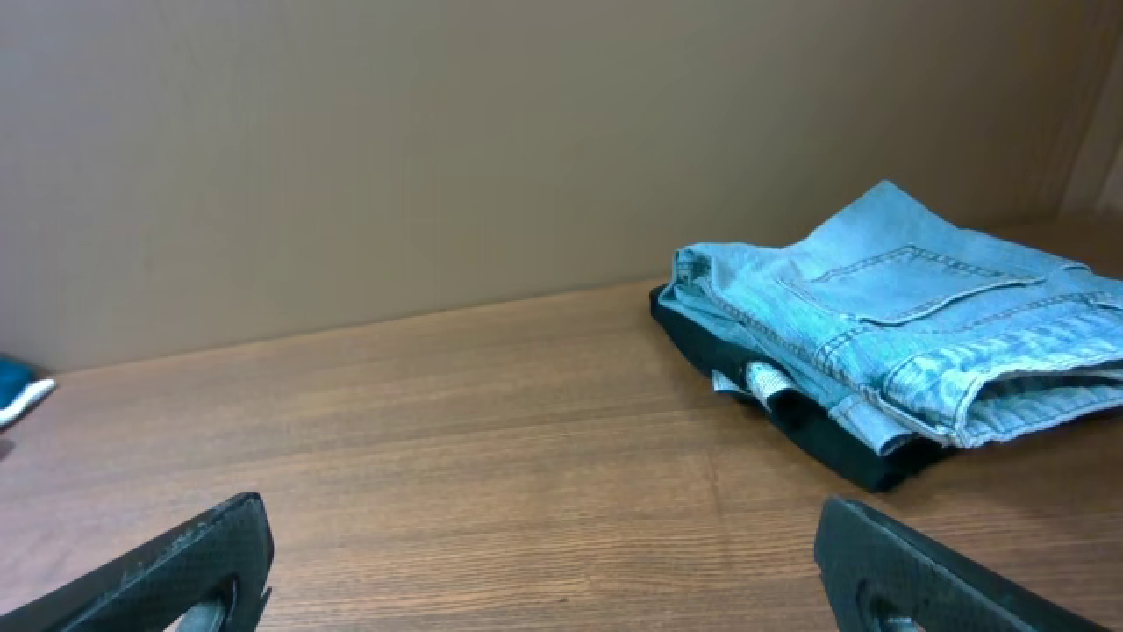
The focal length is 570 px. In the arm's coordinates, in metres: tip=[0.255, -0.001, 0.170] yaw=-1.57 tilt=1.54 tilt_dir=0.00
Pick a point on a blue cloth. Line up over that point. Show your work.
Blue cloth: pixel (941, 330)
Where the gripper would land: below the picture
Gap right in the picture ≈ 0.198 m
Gap up in the picture ≈ 0.210 m
Picture right, in the arm's axes = (cos(yaw), sin(yaw)) = (cos(-1.57), sin(-1.57)) = (0.001, -1.000)
Picture up, in the arm's axes = (-sin(yaw), cos(yaw)) = (1.000, 0.001)
Move = gap right × picture right + gap up × picture up = 0.198 × (0.001, -1.000) + 0.210 × (1.000, 0.001) = (0.210, -0.198) m
New position = tip + move = (0.255, -0.001) + (0.210, -0.198) = (0.465, -0.199) m
Distance to move = √(0.210² + (-0.198)²) = 0.289 m
Already lined up (within 0.02 m)? 0.289 ≥ 0.02, so no
